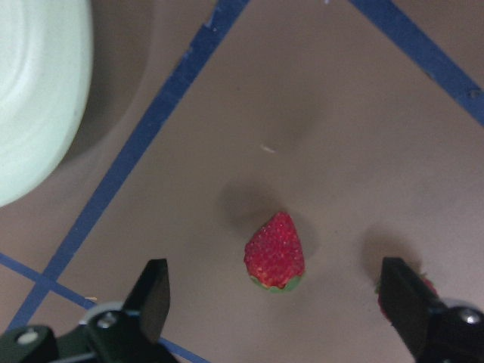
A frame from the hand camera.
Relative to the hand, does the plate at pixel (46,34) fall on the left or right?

left

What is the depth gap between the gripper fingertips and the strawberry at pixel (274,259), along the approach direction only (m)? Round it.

approximately 0.01m

